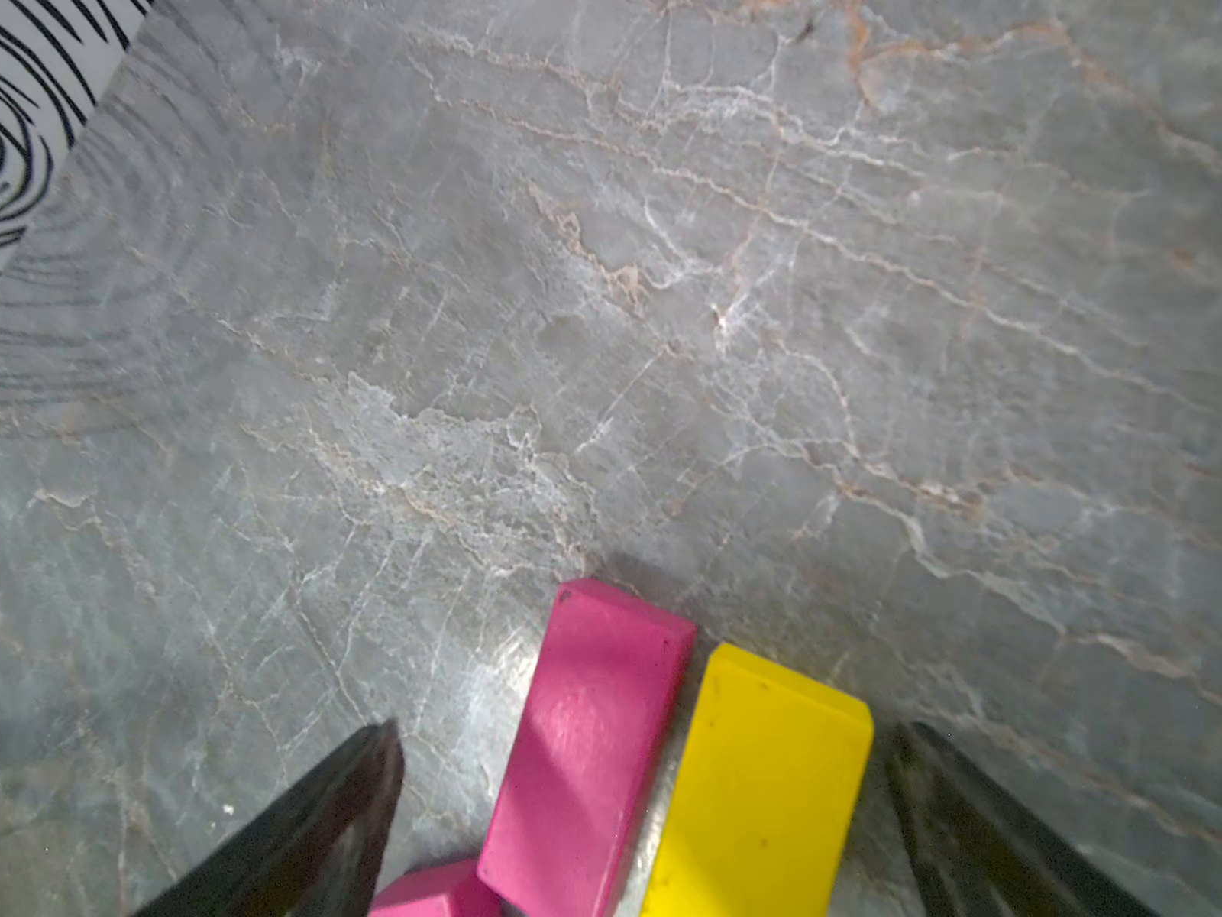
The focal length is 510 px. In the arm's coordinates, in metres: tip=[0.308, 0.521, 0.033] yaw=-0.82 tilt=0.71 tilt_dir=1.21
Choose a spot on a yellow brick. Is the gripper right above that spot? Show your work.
Yellow brick: pixel (761, 785)
Spot straight below the gripper: (660, 737)
Gap right in the image ≈ 0.019 m
Gap up in the image ≈ -0.006 m
Image right, in the arm's axes = (cos(yaw), sin(yaw)) = (cos(-0.82), sin(-0.82)) = (0.682, -0.731)
Image up, in the arm's axes = (-sin(yaw), cos(yaw)) = (0.731, 0.682)
Move = gap right × image right + gap up × image up = 0.019 × (0.682, -0.731) + (-0.006) × (0.731, 0.682) = (0.009, -0.018) m
Target = tip + move = (0.308, 0.521) + (0.009, -0.018) = (0.317, 0.503) m
Distance to move = √(0.009² + (-0.018)²) = 0.02012 m
Lined up (within 0.02 m)? 0.02012 ≥ 0.02, so no
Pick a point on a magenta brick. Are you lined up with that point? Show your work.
Magenta brick: pixel (586, 746)
Spot straight below the gripper: (660, 737)
Gap right in the image ≈ -0.017 m
Gap up in the image ≈ -0.003 m
Image right, in the arm's axes = (cos(yaw), sin(yaw)) = (cos(-0.82), sin(-0.82)) = (0.682, -0.731)
Image up, in the arm's axes = (-sin(yaw), cos(yaw)) = (0.731, 0.682)
Move = gap right × image right + gap up × image up = -0.017 × (0.682, -0.731) + (-0.003) × (0.731, 0.682) = (-0.014, 0.010) m
Target = tip + move = (0.308, 0.521) + (-0.014, 0.010) = (0.294, 0.531) m
Distance to move = √((-0.014)² + 0.010²) = 0.017 m
Lined up (within 0.02 m)? 0.017 < 0.02, so yes
